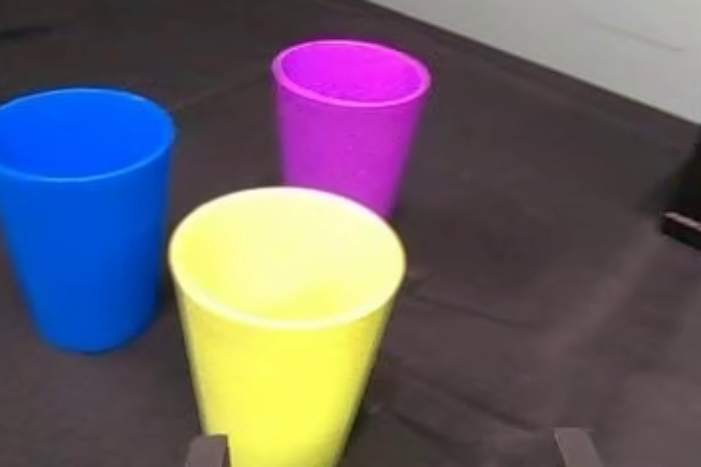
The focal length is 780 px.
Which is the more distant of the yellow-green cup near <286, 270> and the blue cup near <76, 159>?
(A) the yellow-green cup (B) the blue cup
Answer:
B
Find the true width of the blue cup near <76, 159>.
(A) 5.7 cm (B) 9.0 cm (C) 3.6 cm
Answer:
A
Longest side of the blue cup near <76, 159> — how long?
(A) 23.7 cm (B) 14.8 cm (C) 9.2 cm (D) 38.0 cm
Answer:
C
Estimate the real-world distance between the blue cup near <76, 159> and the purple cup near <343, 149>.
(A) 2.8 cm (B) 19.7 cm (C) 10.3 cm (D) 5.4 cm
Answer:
C
